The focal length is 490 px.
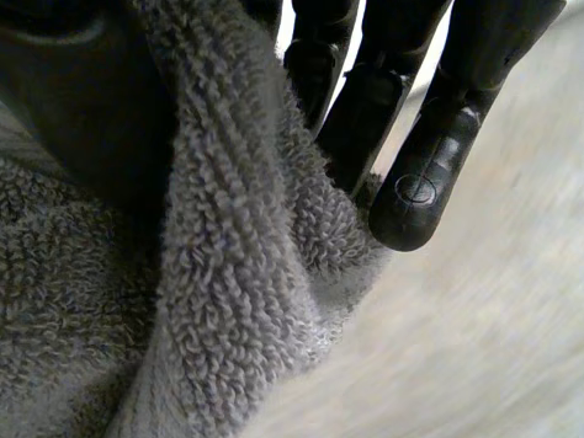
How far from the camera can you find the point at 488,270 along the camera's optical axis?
0.706 m

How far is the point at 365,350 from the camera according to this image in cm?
68.1

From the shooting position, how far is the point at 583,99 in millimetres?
847

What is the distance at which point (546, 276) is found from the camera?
26.59 inches

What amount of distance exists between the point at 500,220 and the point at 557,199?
3.34 inches

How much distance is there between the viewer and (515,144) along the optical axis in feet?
2.737

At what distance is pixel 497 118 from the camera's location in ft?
2.900

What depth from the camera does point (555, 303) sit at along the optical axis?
25.48 inches

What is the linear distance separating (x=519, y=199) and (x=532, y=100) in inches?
8.80

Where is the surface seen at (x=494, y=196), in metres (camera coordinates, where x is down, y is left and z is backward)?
(-0.035, -0.316, -0.783)

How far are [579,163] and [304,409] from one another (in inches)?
21.90

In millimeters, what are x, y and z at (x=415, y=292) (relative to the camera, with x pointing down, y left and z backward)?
(108, -180, -718)

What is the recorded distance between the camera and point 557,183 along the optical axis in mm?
761

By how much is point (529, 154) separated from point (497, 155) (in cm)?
4.7

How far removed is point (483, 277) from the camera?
0.701 m

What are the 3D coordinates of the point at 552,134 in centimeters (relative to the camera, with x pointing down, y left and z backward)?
(-13.7, -42.3, -82.3)

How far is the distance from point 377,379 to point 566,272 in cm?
29.1
